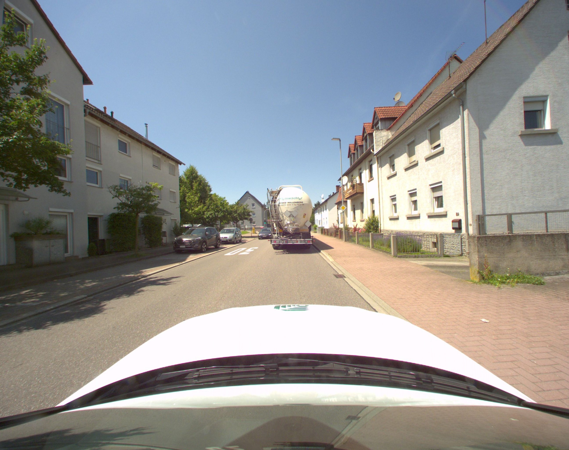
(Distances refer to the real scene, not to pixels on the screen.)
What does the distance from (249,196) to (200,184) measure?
27.1m

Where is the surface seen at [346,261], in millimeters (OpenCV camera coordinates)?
(2311, 1491, 8467)

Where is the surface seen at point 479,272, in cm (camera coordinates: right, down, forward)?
(439, 111, 489)

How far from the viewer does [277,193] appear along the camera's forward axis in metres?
12.0

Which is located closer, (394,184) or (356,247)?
(356,247)

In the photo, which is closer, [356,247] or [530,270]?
[530,270]

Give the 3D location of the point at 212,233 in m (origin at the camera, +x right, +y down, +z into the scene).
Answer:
(-5.58, 0.72, 15.56)

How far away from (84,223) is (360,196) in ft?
69.8

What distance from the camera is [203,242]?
46.2 ft

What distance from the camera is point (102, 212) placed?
13.3 meters

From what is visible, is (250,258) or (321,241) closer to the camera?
(250,258)

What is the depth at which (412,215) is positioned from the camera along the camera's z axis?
12459 millimetres

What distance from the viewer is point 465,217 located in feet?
28.2

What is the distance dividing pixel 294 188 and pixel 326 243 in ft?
19.4

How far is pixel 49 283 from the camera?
6.51 meters

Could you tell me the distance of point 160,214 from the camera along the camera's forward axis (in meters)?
19.1

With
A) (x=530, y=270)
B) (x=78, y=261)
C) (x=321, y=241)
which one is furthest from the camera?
(x=321, y=241)

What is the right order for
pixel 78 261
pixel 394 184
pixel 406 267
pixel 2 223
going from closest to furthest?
pixel 406 267 < pixel 2 223 < pixel 78 261 < pixel 394 184

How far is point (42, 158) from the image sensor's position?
5.36 metres

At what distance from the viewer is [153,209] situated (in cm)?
1242

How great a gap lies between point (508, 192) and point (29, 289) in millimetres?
16385

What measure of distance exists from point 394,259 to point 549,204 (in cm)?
633

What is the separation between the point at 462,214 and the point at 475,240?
5.07 m
